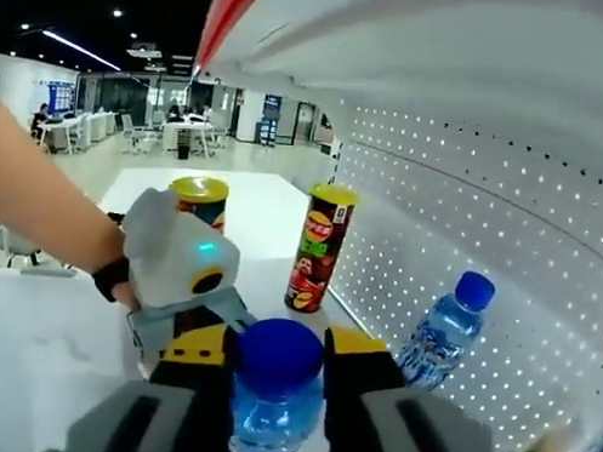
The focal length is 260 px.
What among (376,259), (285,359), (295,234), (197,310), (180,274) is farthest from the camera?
(295,234)

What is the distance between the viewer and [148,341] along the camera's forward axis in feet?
0.477

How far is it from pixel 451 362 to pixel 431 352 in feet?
0.094

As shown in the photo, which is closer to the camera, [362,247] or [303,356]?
[303,356]

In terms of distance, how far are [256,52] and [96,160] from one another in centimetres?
571.8

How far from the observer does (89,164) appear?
12.119ft

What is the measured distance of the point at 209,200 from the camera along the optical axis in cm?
25.5

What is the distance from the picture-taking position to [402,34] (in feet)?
0.350

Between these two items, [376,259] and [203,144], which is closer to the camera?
[376,259]

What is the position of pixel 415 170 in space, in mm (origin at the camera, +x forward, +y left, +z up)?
(341, -167, 78)

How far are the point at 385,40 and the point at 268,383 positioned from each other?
19.5 centimetres

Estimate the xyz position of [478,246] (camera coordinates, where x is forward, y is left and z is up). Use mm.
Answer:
(257, -216, -30)

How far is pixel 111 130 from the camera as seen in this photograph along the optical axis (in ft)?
17.833

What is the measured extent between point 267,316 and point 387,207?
0.857 feet

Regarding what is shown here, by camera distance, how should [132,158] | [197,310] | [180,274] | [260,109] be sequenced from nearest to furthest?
[180,274] < [197,310] < [132,158] < [260,109]

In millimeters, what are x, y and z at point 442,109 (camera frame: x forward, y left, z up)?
(242, -166, 130)

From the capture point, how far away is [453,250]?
0.291 m

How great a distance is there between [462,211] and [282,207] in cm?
110.5

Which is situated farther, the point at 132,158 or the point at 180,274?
the point at 132,158

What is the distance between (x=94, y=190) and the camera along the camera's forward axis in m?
2.762

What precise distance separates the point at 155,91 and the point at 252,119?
3.055 meters

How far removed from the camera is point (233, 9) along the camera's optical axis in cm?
9.2

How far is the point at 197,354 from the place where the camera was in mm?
78
